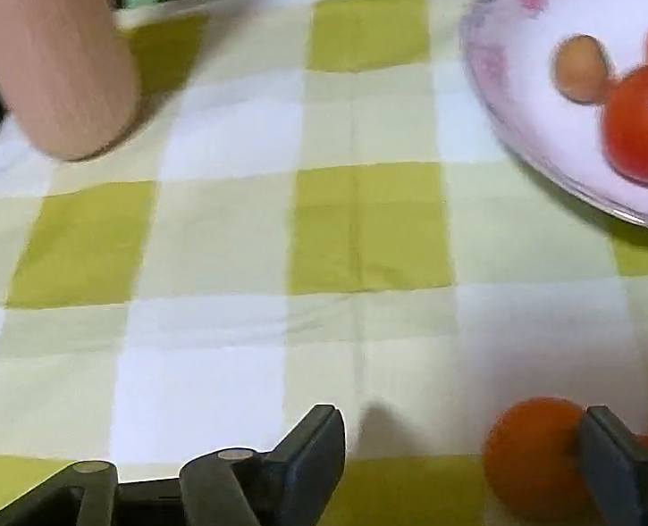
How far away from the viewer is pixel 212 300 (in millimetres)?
224

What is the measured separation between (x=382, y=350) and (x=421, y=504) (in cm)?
5.0

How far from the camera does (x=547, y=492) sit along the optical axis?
15.0 centimetres

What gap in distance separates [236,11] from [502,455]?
254 millimetres

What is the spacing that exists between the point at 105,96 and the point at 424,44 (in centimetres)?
14.0

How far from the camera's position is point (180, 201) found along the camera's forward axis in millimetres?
252

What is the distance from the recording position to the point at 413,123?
25.9 centimetres

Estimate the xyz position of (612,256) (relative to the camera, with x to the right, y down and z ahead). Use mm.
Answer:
(97, -2, 213)

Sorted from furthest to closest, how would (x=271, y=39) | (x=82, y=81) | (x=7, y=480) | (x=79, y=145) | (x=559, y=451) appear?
(x=271, y=39) > (x=79, y=145) > (x=82, y=81) > (x=7, y=480) > (x=559, y=451)

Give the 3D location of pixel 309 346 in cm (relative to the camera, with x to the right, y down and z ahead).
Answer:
(-0.5, 2.6, 20.9)

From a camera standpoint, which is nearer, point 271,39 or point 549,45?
point 549,45

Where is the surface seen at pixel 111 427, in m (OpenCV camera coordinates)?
(-0.069, 0.050, 0.201)

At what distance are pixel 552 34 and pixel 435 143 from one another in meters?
0.076

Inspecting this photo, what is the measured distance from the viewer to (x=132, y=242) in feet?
0.798

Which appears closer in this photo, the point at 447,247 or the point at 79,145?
the point at 447,247

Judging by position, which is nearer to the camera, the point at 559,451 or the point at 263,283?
the point at 559,451

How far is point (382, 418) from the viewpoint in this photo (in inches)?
7.57

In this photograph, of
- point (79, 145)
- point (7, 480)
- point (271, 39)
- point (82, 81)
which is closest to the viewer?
point (7, 480)

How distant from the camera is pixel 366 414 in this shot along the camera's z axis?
0.635ft

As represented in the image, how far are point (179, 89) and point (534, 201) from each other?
162 millimetres

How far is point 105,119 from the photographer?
26.3 centimetres

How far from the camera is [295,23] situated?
1.005ft

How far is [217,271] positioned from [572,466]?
0.134 m
